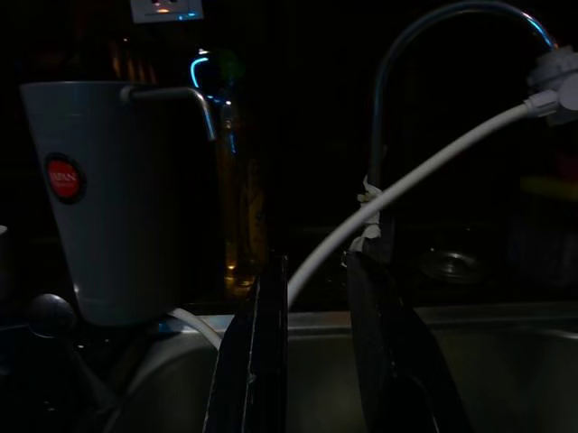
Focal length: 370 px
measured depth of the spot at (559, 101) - 29.5 centimetres.
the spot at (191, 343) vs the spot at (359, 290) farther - The spot at (191, 343).
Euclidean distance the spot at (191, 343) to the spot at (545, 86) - 42.1 centimetres.
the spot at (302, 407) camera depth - 41.3 centimetres.
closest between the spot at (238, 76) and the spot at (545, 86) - The spot at (545, 86).
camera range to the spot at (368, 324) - 8.3 centimetres.
